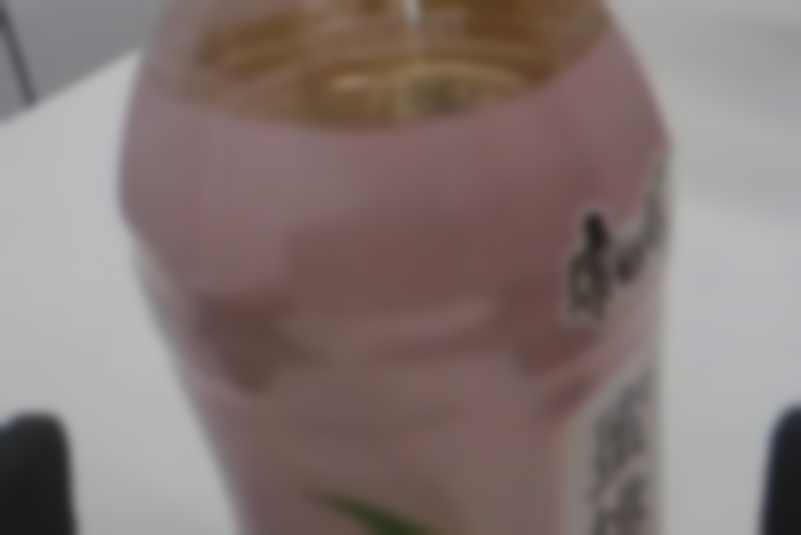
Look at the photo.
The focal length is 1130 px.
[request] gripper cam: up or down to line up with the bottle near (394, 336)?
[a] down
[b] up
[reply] b
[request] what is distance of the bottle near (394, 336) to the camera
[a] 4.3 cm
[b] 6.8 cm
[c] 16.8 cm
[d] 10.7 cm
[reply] d
